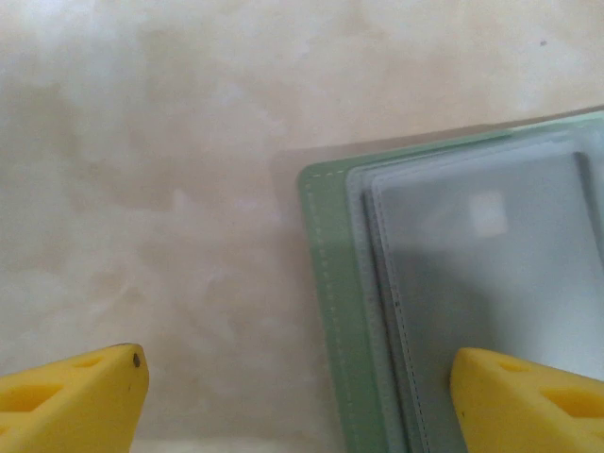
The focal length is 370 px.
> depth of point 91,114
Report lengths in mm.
110 millimetres
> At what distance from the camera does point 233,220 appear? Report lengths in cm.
10.7 centimetres
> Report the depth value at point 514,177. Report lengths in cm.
9.7 centimetres
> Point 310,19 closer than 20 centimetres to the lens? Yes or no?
yes
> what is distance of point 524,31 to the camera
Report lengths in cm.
10.1 centimetres
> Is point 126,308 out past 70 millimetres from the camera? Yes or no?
yes
